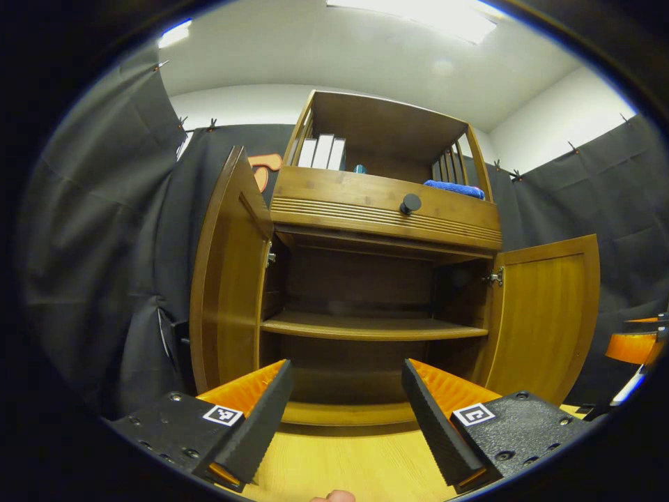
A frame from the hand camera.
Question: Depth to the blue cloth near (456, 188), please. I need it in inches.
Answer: 20.1 in

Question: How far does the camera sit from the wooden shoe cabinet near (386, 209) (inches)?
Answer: 17.8 in

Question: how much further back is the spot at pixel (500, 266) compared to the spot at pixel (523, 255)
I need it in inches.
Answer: 2.7 in

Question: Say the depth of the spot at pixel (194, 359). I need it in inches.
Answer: 5.2 in

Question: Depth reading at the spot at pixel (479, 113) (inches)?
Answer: 65.8 in

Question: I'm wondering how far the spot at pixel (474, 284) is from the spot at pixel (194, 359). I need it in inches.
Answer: 25.3 in

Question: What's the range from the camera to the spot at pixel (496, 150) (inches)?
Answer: 69.3 in

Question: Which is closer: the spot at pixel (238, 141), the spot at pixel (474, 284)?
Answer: the spot at pixel (474, 284)

